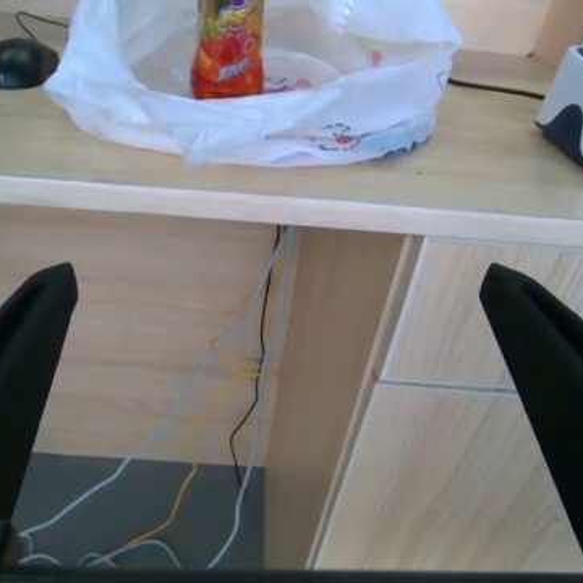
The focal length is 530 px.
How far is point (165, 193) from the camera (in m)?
0.333
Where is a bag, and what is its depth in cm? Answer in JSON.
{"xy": [358, 54], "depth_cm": 49.1}
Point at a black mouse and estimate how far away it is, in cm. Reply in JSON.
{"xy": [20, 65], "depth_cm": 45.4}
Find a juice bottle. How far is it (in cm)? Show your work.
Pixel: (229, 75)
Opposite edges: (198, 49), (261, 49)
Size in the image = 261 - 198 = 63 px
Physical size: about 5.2 cm
Depth = focal length * physical size / size in the image = 530 * 5.2 / 63 = 43.7 cm
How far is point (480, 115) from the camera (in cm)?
45.8
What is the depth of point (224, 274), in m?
0.899
